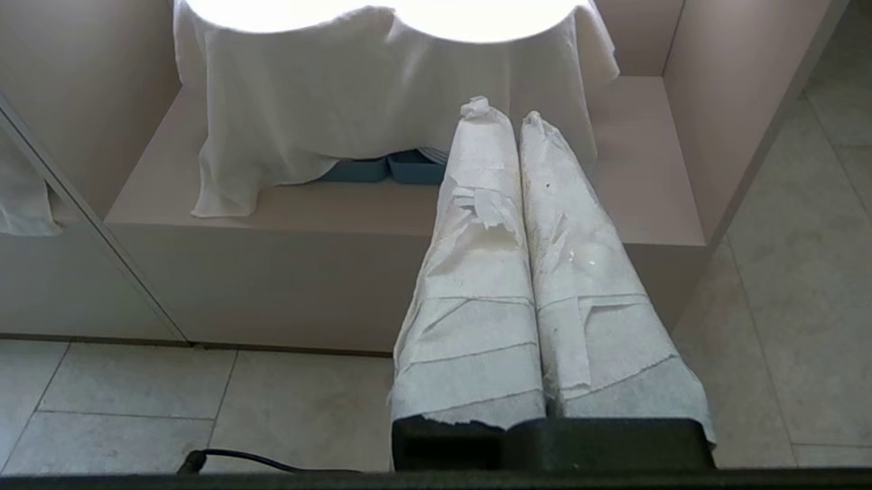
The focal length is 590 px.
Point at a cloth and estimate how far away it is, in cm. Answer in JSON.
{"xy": [336, 53], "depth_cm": 69.0}
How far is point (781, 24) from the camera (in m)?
0.57
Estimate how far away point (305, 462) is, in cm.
96.6
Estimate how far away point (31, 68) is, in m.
0.66
